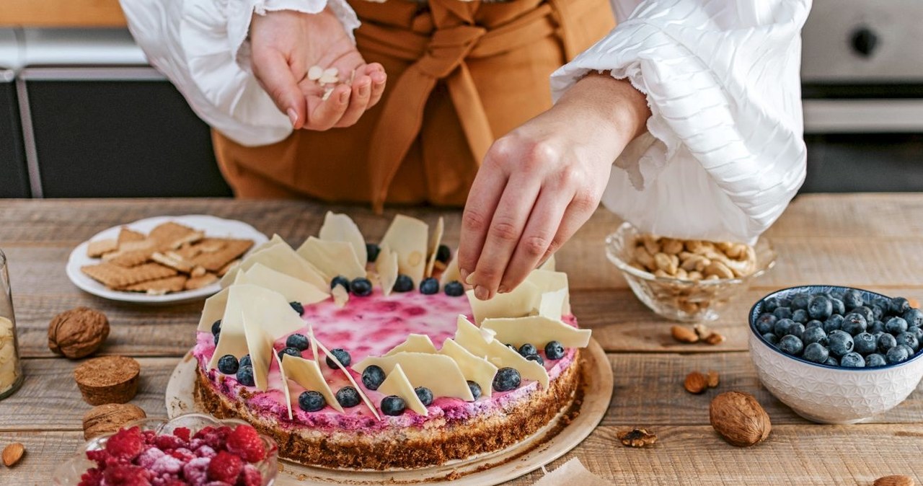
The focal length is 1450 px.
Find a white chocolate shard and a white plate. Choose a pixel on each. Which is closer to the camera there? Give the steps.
White chocolate shard: at (425, 372), depth ≈ 92.5 cm
White plate: at (146, 227), depth ≈ 122.3 cm
Compare the depths: 92.5 < 122.3
Answer: white chocolate shard
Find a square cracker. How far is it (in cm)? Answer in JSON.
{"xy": [125, 274], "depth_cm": 112.2}
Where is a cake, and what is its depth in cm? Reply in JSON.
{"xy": [384, 351], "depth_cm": 98.0}
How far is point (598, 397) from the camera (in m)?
1.002
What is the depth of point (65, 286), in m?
1.150
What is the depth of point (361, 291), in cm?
105.6
